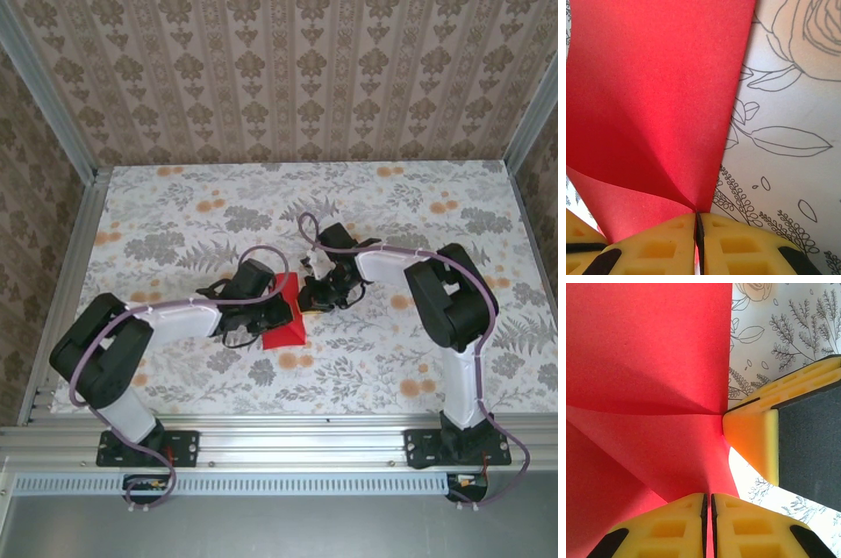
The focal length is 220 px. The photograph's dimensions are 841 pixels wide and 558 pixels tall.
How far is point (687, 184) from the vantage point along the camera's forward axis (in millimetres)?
88

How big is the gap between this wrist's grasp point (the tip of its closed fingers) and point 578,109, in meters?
0.082

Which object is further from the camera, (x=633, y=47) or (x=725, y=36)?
(x=633, y=47)

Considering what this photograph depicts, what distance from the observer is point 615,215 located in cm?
11.7

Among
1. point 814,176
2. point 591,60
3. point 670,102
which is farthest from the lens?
point 591,60

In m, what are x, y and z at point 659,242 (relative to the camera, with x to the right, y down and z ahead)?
(-0.014, 0.033, 0.069)

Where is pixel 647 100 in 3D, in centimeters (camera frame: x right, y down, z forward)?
(-2.2, -1.5, 8.7)

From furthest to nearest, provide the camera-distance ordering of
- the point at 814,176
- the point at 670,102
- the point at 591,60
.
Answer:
the point at 591,60
the point at 670,102
the point at 814,176

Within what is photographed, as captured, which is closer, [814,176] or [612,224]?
[814,176]

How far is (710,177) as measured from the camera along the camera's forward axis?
8.1 centimetres

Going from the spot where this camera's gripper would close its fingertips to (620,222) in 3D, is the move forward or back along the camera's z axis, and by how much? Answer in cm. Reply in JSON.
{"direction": "forward", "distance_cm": 2.4}

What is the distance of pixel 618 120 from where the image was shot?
104mm

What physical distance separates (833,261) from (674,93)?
0.228ft

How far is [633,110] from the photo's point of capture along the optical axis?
0.094 m

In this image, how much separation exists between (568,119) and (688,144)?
7.4cm

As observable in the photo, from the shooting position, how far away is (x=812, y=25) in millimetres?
49

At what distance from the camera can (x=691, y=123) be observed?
0.254 feet

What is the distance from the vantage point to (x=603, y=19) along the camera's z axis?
88 mm

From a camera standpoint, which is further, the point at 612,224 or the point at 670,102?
the point at 612,224

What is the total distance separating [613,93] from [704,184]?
58mm

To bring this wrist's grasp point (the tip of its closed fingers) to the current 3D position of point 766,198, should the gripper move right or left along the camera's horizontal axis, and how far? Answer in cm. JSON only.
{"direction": "right", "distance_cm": 2.1}

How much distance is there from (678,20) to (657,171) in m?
0.060

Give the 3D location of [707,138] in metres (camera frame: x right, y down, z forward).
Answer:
(0.001, 0.000, 0.076)

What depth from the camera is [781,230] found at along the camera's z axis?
70mm

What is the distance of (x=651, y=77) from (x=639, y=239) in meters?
0.055

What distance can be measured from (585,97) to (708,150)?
0.241ft

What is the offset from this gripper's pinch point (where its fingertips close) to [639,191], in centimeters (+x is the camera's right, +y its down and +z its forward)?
(-2.9, -0.9, 1.3)
